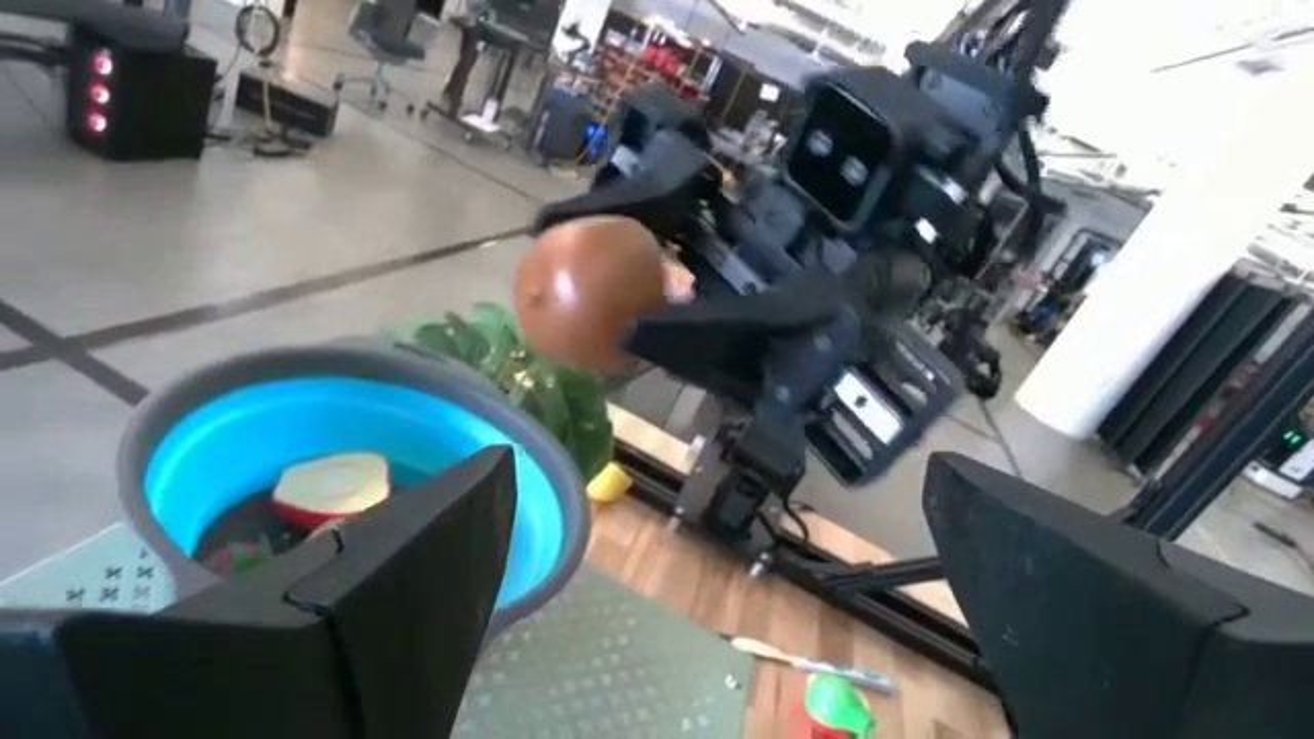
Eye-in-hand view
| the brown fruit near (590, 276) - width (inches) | 1.8 |
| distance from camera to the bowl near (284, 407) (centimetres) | 34.5 |
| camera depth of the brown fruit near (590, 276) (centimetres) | 19.8 |
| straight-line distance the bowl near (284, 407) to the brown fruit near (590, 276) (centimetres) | 23.3 |
